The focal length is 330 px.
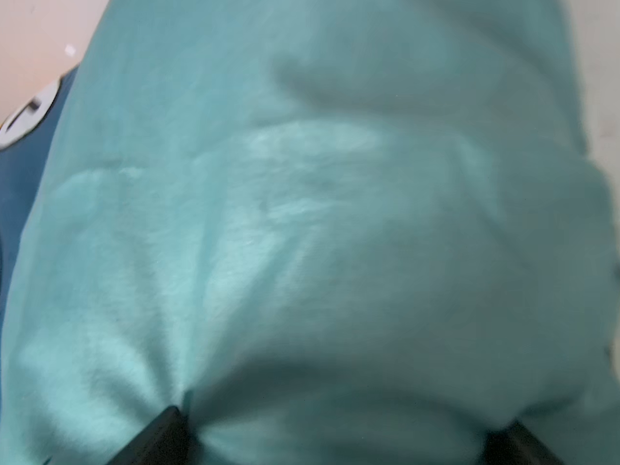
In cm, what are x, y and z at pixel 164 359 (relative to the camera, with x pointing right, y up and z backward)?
(-4.4, -3.6, -10.2)

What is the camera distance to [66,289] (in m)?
0.12

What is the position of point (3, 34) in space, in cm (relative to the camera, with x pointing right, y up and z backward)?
(-37.6, 22.7, -43.3)

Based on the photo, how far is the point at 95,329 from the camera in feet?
0.37

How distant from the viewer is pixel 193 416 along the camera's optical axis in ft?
0.30

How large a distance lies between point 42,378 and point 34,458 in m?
0.02

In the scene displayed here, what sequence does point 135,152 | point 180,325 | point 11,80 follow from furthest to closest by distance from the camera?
point 11,80 → point 135,152 → point 180,325

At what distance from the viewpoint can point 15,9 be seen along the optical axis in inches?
15.95

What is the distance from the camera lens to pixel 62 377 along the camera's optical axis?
0.12 meters

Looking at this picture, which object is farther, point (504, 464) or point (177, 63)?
point (177, 63)

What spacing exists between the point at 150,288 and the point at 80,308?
0.03 m

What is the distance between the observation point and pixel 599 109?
0.17m

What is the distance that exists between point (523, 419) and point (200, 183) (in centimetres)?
11.1

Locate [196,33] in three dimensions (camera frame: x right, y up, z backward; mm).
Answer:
(-41, 68, -124)

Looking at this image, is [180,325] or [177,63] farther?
[177,63]

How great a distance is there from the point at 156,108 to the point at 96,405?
9.6cm

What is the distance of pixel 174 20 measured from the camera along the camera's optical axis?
136 millimetres

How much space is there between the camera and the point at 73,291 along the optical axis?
0.396ft

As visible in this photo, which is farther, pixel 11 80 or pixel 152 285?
pixel 11 80

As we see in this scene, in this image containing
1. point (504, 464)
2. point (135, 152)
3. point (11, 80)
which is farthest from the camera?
point (11, 80)

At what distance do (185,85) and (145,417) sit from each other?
0.10 m

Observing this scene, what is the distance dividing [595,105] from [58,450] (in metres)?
0.28

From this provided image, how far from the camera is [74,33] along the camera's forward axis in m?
0.43
